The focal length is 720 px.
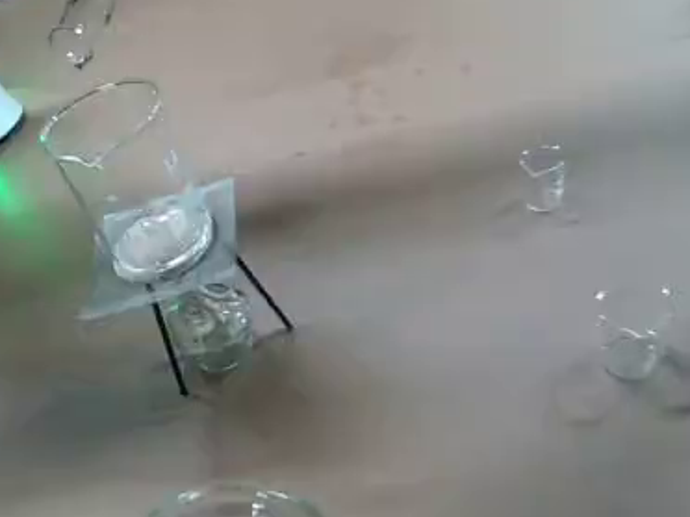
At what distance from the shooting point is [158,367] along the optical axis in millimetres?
650

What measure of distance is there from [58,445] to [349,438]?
26.7cm

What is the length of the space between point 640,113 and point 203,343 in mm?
487

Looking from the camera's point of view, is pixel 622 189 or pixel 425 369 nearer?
pixel 425 369

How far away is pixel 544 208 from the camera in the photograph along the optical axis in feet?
2.244

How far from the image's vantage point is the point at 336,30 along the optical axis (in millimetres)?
1033

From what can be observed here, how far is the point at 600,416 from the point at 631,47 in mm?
482

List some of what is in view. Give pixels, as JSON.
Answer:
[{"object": "tilted beaker", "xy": [108, 147]}]

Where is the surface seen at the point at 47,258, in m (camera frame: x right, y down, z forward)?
(-0.349, 0.000, 0.817)

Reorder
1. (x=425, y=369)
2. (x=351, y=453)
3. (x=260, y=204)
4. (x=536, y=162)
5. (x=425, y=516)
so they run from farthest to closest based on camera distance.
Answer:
1. (x=260, y=204)
2. (x=536, y=162)
3. (x=425, y=369)
4. (x=351, y=453)
5. (x=425, y=516)

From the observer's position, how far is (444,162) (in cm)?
76.8

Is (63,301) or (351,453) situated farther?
(63,301)

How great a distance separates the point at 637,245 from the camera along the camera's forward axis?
626mm

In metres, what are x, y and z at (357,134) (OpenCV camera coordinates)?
(0.012, -0.141, 0.843)

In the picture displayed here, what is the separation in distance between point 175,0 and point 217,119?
1.466ft

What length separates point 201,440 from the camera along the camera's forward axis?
581 mm

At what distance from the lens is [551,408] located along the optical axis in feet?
1.744

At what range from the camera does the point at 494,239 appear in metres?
0.669
